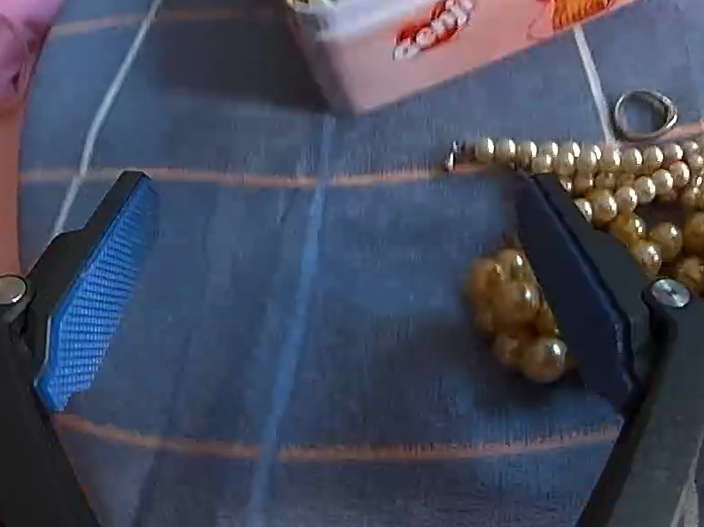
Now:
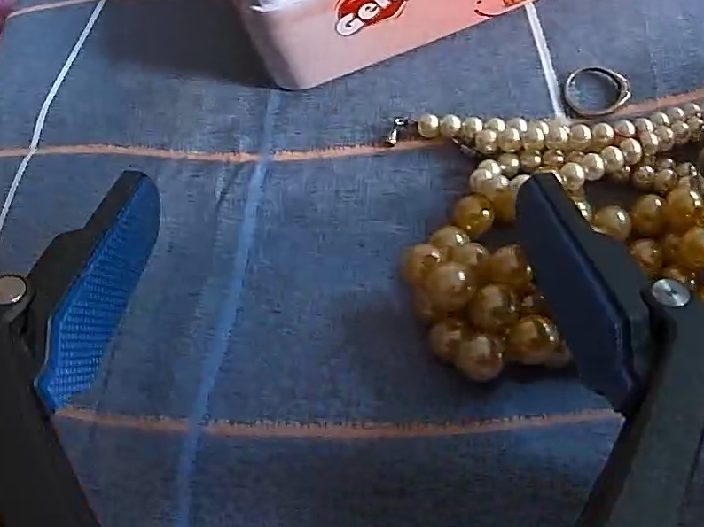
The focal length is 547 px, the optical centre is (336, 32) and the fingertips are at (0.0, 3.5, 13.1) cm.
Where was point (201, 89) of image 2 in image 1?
[255, 113]
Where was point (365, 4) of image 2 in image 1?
[422, 31]
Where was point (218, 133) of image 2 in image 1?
[274, 157]
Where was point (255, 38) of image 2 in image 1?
[312, 64]
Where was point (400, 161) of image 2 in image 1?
[458, 186]
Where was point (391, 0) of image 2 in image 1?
[447, 26]
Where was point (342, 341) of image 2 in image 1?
[406, 361]
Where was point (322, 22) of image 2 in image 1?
[380, 49]
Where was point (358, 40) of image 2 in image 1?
[414, 65]
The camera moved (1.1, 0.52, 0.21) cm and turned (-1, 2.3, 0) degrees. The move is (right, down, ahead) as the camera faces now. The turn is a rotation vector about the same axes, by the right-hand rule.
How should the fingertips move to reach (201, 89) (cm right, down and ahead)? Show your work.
In image 1: (255, 113)
Lens distortion: small
Corrected for the turn = (255, 113) rotated by (1, -2.3, 0) degrees = (233, 104)
Shift in x = 233 - 201 = 32 px
Pixels from centre = 233 - 336 = -103 px
Depth = (focal length * move right - pixels from centre * move ahead) / shift = (547 * 1.1 - (-103) * 0.21) / 32 = (601.7 - (-21.63)) / 32 = 623.33 / 32 = 19.5 cm
Right of the camera = (x - centre x) * depth / focal length = (201 - 336) * 19.5 / 547 = -4.8 cm
Down from the camera = (y - centre y) * depth / focal length = (89 - 32) * 19.5 / 547 = 2.0 cm
Offset = (right, down, depth) - fingertips = (-4.8, 2.0, 19.5) - (0.0, 3.5, 13.1) = (-4.8, -1.5, 6.4) cm
Between the fingers? no
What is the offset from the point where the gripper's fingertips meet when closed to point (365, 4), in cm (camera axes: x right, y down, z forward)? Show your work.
In image 1: (422, 31)
Lens distortion: small
Corrected for the turn = (422, 31) rotated by (1, -2.3, 0) degrees = (400, 21)
Shift in x = 400 - 365 = 35 px
Pixels from centre = 400 - 336 = 64 px
Depth = (focal length * move right - pixels from centre * move ahead) / shift = (547 * 1.1 - 64 * 0.21) / 35 = (601.7 - 13.44) / 35 = 588.26 / 35 = 16.8 cm
Right of the camera = (x - centre x) * depth / focal length = (365 - 336) * 16.8 / 547 = 0.9 cm
Down from the camera = (y - centre y) * depth / focal length = (4 - 32) * 16.8 / 547 = -0.9 cm
Offset = (right, down, depth) - fingertips = (0.9, -0.9, 16.8) - (0.0, 3.5, 13.1) = (0.9, -4.4, 3.7) cm
Between the fingers? no
